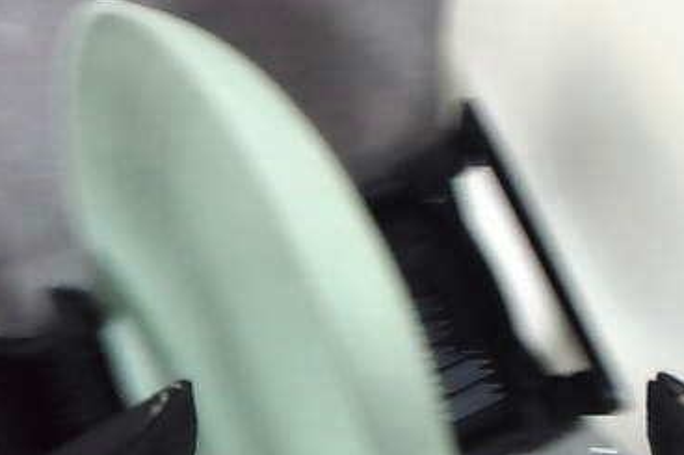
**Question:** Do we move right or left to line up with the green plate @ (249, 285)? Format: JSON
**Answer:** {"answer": "left"}

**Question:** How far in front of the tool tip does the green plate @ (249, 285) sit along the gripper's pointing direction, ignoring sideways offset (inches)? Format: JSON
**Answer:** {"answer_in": 3.7}

